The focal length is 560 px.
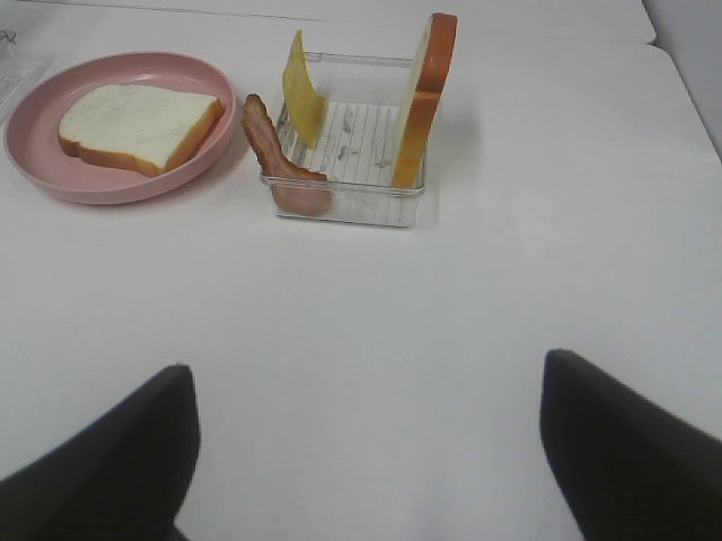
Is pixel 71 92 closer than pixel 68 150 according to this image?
No

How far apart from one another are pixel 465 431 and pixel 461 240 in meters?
0.164

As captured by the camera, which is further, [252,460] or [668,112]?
[668,112]

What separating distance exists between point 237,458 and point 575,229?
0.323 m

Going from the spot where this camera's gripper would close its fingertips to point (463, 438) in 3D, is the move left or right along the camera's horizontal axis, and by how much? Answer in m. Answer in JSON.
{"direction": "right", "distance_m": 0.065}

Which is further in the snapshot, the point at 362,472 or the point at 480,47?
the point at 480,47

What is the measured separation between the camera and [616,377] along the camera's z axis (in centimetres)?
39.1

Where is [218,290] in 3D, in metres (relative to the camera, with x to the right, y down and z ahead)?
(-0.110, 0.031, 0.434)

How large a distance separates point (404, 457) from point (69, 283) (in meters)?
0.284

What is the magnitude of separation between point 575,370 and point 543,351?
31.5 centimetres

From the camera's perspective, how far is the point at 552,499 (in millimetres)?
337

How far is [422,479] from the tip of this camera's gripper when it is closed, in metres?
0.250

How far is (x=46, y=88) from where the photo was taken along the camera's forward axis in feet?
1.810

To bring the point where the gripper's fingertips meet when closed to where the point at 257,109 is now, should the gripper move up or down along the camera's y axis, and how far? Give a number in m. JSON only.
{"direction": "up", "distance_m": 0.139}

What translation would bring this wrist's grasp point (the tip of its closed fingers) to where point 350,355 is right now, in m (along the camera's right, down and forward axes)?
(-0.008, 0.043, 0.278)

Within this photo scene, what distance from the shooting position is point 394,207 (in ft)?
1.504

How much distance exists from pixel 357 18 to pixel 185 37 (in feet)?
0.673

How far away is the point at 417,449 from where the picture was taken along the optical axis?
1.167 feet

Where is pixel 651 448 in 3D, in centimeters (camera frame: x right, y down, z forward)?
(4.0, 2.7, 7.9)

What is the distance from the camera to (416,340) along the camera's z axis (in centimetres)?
40.6

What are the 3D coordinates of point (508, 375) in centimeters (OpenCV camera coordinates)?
(10.1, 8.7, 38.9)

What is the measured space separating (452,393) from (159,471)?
301 mm

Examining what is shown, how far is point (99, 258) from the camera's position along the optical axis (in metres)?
0.452

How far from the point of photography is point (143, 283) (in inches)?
17.19

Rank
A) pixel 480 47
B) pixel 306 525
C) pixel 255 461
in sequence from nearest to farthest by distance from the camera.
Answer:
pixel 306 525 → pixel 255 461 → pixel 480 47

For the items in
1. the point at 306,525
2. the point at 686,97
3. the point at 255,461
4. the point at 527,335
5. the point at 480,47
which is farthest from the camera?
the point at 480,47

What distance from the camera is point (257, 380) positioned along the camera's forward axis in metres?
0.385
